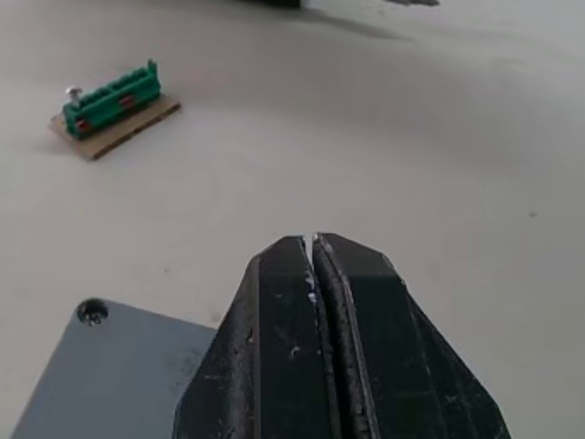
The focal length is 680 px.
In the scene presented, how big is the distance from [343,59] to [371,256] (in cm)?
27.5

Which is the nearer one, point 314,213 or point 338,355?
point 338,355

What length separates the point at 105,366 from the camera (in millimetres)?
159

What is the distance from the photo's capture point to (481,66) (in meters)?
0.359

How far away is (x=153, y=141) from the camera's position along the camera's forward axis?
289 mm

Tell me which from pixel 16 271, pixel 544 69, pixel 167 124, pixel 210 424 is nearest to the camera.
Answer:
pixel 210 424

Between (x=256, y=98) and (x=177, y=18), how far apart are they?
7.4cm

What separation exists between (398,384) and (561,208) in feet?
0.842

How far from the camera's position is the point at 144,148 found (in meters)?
0.285

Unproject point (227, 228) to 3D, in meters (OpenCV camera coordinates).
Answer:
(-0.026, 0.003, 0.264)

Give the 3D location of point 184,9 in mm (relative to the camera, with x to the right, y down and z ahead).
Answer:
(-58, -112, 354)

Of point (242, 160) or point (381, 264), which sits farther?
point (242, 160)

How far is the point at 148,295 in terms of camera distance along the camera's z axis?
0.239 m

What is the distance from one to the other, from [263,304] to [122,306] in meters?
0.105

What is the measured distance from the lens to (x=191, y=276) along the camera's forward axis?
24.7 cm

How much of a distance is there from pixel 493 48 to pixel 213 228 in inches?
7.93

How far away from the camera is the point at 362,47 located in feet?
1.158

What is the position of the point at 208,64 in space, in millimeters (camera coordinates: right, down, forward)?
(-41, -76, 326)

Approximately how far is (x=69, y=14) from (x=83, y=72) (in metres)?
0.050

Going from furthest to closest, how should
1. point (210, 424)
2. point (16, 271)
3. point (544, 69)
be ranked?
point (544, 69) → point (16, 271) → point (210, 424)

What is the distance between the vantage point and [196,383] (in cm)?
6.9

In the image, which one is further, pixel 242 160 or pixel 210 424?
pixel 242 160

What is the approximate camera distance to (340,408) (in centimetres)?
6.5
